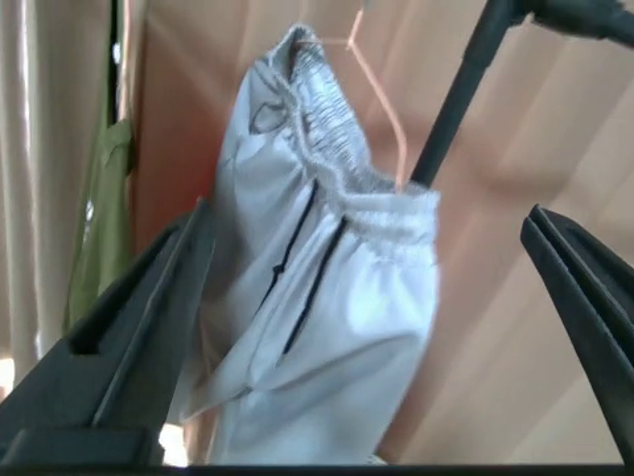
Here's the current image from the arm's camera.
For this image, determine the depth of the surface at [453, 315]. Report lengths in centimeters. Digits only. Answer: 70.2
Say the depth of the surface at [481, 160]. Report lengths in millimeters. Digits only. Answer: 554
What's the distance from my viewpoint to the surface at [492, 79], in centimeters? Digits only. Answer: 50.4
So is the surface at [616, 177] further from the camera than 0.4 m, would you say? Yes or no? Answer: yes
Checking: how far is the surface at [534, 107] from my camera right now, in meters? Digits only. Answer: 0.506
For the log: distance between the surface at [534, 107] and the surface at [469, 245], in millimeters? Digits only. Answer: 210
